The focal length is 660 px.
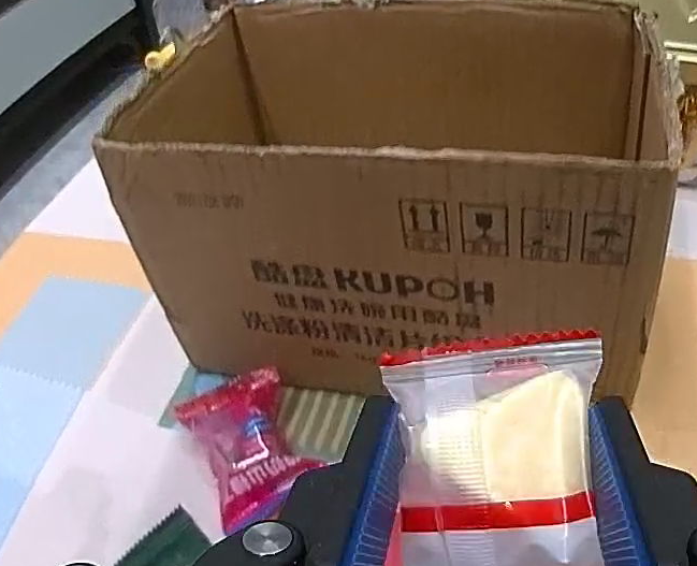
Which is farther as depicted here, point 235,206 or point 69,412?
point 69,412

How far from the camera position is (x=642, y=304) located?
0.765ft

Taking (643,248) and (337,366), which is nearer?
(643,248)

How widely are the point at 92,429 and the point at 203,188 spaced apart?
17.8 centimetres

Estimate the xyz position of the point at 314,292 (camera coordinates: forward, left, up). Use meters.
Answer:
(0.283, 0.015, -0.004)

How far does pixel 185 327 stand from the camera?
33.8cm

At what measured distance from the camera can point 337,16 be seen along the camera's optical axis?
34.4 cm

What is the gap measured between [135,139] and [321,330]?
4.90 inches

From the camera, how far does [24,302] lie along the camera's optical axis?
0.450 m

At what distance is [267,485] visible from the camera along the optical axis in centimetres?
28.9

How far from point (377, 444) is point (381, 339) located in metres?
0.189

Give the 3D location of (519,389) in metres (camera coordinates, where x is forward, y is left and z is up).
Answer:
(0.123, -0.032, -0.021)

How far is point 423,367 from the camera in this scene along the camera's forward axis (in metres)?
0.129

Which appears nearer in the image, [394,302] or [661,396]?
[394,302]

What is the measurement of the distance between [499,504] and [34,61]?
163.4 centimetres

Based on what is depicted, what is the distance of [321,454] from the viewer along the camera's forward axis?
0.317 m

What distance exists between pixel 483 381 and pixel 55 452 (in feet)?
1.003

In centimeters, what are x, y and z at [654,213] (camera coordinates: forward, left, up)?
(20.2, -10.1, 2.3)

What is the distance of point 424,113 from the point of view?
1.213 ft

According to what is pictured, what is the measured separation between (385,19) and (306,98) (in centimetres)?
7.4

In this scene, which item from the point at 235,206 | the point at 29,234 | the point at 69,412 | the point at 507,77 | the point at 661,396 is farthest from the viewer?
the point at 29,234

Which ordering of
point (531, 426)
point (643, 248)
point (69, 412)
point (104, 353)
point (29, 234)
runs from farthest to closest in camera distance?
point (29, 234), point (104, 353), point (69, 412), point (643, 248), point (531, 426)

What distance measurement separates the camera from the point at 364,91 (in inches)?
14.68
